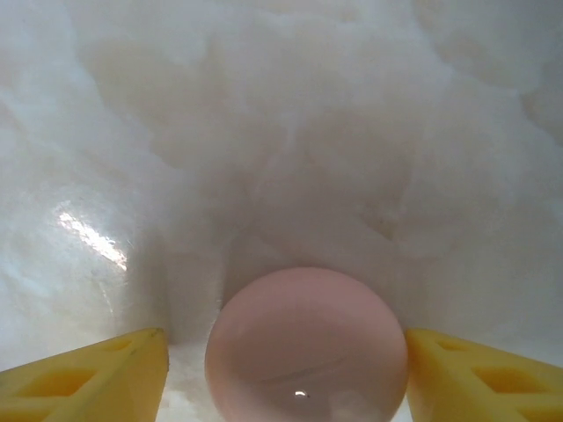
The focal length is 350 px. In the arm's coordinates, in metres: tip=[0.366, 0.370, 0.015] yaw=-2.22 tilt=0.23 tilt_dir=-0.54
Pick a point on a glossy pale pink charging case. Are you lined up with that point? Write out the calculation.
Glossy pale pink charging case: at (305, 346)
Where the gripper would land: (284, 345)
Offset right in the image ≈ 0.005 m
Offset up in the image ≈ 0.009 m
Image right, in the arm's axes = (cos(yaw), sin(yaw)) = (cos(-2.22), sin(-2.22)) = (-0.605, -0.797)
Image up, in the arm's axes = (-sin(yaw), cos(yaw)) = (0.797, -0.605)
Move = offset right × image right + offset up × image up = 0.005 × (-0.605, -0.797) + 0.009 × (0.797, -0.605) = (0.004, -0.009) m
New position = tip + move = (0.366, 0.370) + (0.004, -0.009) = (0.370, 0.361) m
Length of the move = √(0.004² + (-0.009)²) = 0.010 m
Lined up (within 0.02 m)? 0.010 < 0.02, so yes
